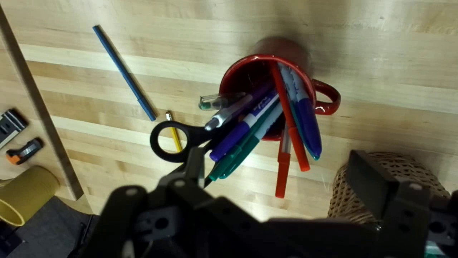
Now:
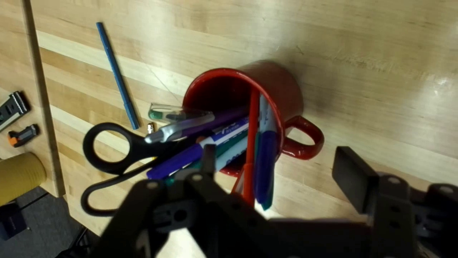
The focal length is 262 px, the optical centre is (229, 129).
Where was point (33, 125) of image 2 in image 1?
[35, 139]
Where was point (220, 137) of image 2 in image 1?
[259, 112]
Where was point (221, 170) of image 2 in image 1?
[262, 138]
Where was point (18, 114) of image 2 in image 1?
[16, 131]
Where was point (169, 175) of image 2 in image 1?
[226, 152]
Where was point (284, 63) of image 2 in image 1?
[290, 36]
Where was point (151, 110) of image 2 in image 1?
[201, 102]
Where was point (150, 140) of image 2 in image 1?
[210, 128]
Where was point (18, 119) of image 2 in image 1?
[16, 136]
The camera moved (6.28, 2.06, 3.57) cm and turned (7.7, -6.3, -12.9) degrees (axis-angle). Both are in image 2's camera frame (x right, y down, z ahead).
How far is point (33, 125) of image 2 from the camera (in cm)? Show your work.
In image 1: (35, 139)
Lens distortion: small
Corrected for the turn = (35, 139) rotated by (-7.7, 6.3, 12.9) degrees = (74, 135)
Disparity in x = 74 - 33 = 41 px
Pixels from centre = 74 - 229 = -155 px
Depth = (focal length × move right - pixels from centre × move ahead) / disparity = (262 × 6.28 - (-155) × 3.57) / 41 = (1645.36 - (-553.35)) / 41 = 2198.71 / 41 = 53.6 cm
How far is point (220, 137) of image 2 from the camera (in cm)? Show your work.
In image 1: (259, 112)
Lens distortion: small
Corrected for the turn = (259, 112) rotated by (-7.7, 6.3, 12.9) degrees = (288, 158)
Disparity in x = 288 - 220 = 68 px
Pixels from centre = 288 - 229 = 59 px
Depth = (focal length × move right - pixels from centre × move ahead) / disparity = (262 × 6.28 - 59 × 3.57) / 68 = (1645.36 - 210.63) / 68 = 1434.73 / 68 = 21.1 cm
